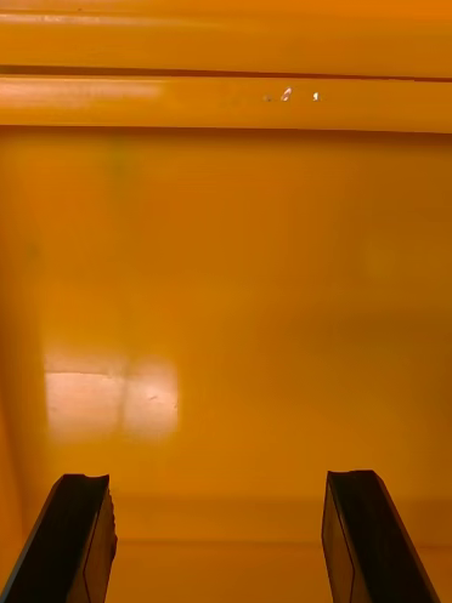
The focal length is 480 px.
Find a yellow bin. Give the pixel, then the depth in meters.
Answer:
(237, 289), 0.240 meters

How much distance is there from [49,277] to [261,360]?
11.8 cm

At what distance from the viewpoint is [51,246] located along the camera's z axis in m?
0.231

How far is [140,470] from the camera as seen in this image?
0.965ft

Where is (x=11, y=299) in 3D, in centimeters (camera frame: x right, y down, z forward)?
(-11.0, -0.1, 24.4)

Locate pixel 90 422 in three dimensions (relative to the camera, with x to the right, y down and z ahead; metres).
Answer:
(-0.078, 0.069, 0.279)

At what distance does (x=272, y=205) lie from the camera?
0.220 meters

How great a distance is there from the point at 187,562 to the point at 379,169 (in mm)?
263

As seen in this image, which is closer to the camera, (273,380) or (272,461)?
(273,380)

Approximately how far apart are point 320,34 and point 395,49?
0.075 feet

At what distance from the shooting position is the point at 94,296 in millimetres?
242

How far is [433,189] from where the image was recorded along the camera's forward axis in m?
0.216

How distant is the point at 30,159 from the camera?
21.1 cm

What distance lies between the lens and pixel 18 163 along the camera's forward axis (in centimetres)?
21.2

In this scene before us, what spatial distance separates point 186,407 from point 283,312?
7.9 cm

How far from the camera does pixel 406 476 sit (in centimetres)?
29.5

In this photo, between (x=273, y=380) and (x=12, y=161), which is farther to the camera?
(x=273, y=380)

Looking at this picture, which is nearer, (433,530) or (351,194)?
(351,194)
